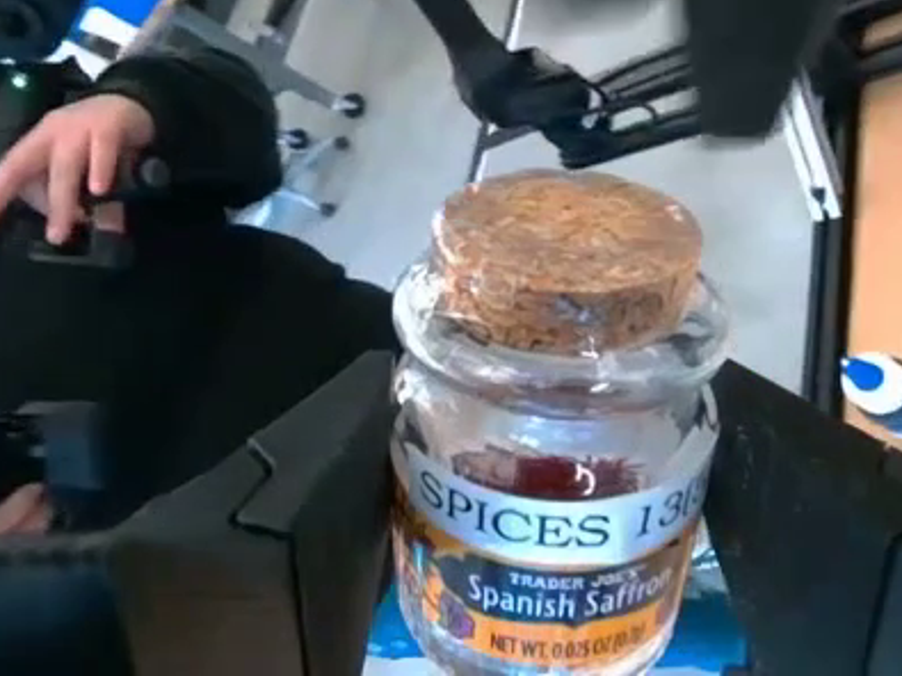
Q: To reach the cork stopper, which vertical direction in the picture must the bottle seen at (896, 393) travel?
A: up
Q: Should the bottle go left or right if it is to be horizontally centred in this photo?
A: left
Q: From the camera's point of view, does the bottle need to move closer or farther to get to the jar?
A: closer
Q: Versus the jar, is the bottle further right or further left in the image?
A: right
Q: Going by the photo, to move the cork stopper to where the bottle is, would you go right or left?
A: right
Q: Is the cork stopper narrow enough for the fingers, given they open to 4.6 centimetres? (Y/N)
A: Y
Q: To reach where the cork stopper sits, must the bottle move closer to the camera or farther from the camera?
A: closer
